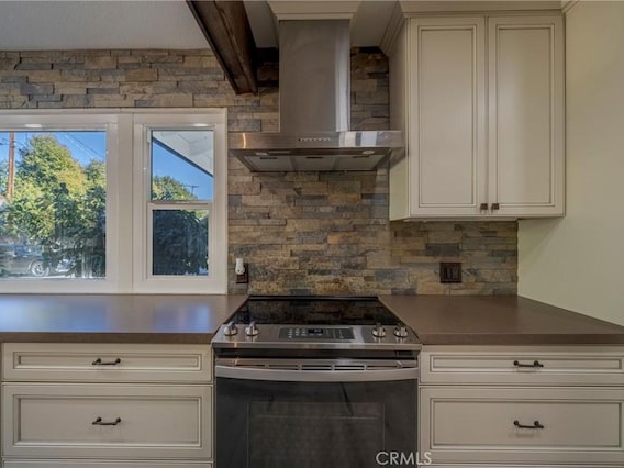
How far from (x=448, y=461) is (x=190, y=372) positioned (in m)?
1.00

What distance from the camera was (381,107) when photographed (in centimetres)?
199

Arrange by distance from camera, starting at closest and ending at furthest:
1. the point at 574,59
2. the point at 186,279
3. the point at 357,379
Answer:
the point at 357,379, the point at 574,59, the point at 186,279

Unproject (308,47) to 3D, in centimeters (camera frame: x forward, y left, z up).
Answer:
(166, 2, 88)

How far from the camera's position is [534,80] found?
163 centimetres

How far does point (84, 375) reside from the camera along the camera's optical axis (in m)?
1.29

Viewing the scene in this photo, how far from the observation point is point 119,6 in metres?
1.62

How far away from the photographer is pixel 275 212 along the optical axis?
6.57 ft

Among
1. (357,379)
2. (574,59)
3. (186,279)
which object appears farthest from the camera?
(186,279)

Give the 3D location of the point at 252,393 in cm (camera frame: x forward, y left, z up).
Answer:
(126, 22, -58)

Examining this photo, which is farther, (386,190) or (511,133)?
(386,190)

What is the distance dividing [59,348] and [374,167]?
163 cm

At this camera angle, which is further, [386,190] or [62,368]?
[386,190]

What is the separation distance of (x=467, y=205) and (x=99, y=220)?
2.04 metres

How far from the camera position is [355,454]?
4.17 ft

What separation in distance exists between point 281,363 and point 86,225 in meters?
1.57

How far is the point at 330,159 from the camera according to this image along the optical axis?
171 centimetres

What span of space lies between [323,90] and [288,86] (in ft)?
0.55

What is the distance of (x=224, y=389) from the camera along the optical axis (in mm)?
1268

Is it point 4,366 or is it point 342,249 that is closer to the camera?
point 4,366

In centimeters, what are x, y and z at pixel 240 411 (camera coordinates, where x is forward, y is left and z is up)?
(126, 26, -64)

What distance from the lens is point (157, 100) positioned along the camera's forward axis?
2.00 m

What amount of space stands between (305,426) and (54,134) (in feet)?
7.08
